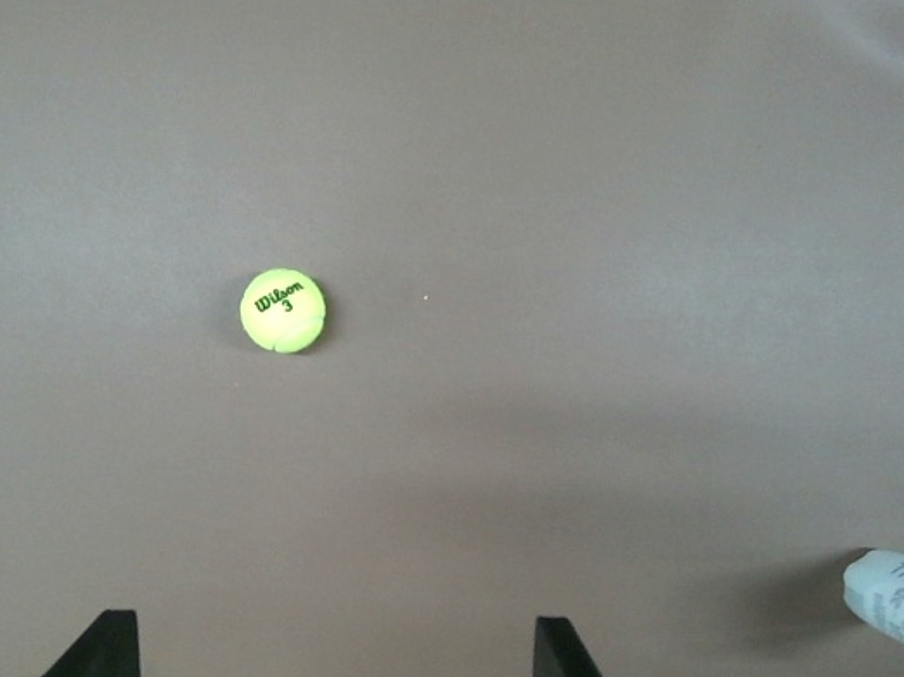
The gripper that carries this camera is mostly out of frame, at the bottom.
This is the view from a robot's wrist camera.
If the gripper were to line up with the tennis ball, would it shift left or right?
Left
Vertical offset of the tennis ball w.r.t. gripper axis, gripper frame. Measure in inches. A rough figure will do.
Up by 4 inches
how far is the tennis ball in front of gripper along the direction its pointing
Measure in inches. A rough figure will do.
15 inches
